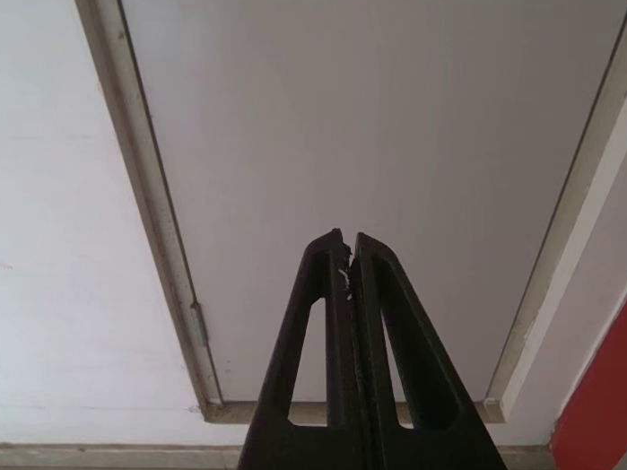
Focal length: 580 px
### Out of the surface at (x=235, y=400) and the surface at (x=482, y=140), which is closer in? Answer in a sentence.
In this photo, of the surface at (x=235, y=400) and the surface at (x=482, y=140), the one closer to the camera is the surface at (x=482, y=140).

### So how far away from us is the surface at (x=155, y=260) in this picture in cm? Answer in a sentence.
From the look of it, the surface at (x=155, y=260) is 79.8 centimetres from the camera.

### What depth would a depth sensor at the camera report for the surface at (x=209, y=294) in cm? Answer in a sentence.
The range from the camera to the surface at (x=209, y=294) is 88.8 centimetres.

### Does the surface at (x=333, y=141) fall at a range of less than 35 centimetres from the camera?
Nope.

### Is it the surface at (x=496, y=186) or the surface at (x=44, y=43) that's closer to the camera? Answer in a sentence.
Of the surface at (x=496, y=186) and the surface at (x=44, y=43), the one in front from the camera's view is the surface at (x=44, y=43).

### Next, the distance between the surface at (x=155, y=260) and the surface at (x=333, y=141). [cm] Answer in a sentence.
The straight-line distance between the surface at (x=155, y=260) and the surface at (x=333, y=141) is 29.8 centimetres.

